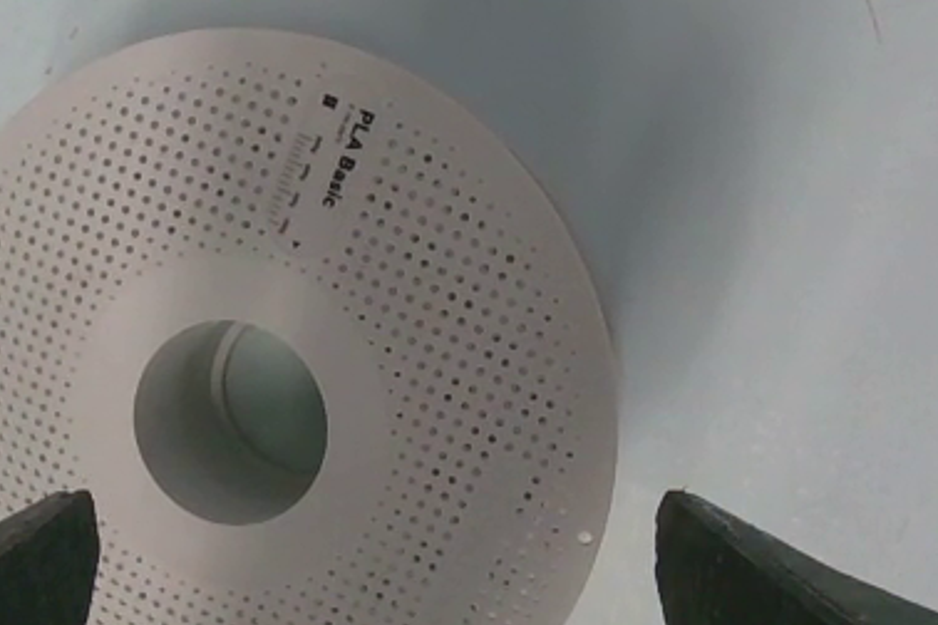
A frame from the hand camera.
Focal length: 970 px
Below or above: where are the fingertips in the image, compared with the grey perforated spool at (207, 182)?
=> In the image, the fingertips are below the grey perforated spool at (207, 182).
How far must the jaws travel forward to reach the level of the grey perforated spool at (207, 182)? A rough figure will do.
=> 115 mm from the fingertips.
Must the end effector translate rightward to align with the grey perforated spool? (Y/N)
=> N.
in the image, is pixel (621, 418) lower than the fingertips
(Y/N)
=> N.
